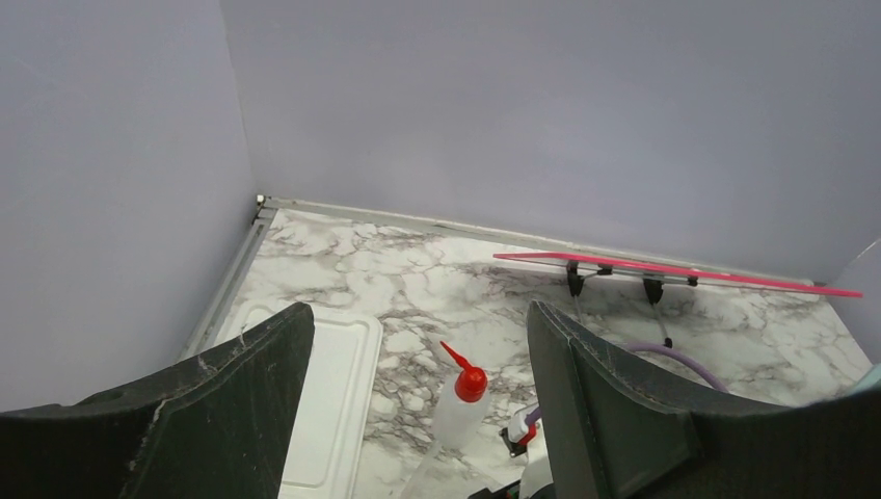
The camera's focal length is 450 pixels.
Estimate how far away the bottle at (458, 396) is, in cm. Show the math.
True size ≈ 5.7 cm
Opposite edges: (441, 394), (489, 400)
Size in pixels = √((489 - 441)² + (400 - 394)²) = 48 px
Distance from the camera = focal length · true size / size in pixels = 450 · 5.7 / 48 = 53.4 cm
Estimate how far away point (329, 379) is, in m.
0.600
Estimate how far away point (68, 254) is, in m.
0.409
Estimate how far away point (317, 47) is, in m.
0.657
